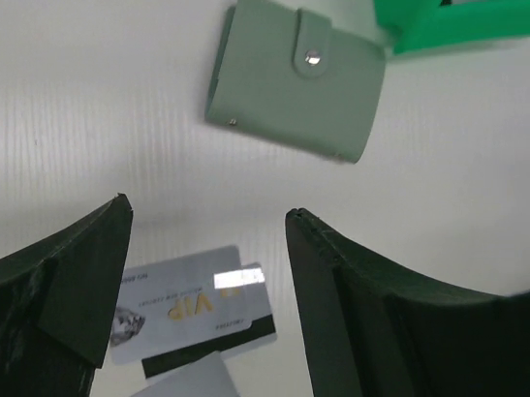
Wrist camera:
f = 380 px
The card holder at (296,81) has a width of 0.107 meters.
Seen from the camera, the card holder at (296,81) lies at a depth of 0.231 meters.
